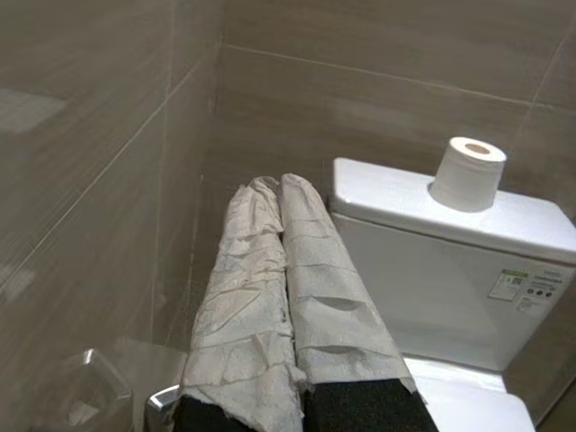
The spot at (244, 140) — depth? about 40.5 inches
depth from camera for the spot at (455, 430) about 31.8 inches
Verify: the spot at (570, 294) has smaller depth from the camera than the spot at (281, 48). no
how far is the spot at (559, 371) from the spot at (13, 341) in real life about 49.9 inches
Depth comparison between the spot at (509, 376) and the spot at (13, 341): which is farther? the spot at (509, 376)
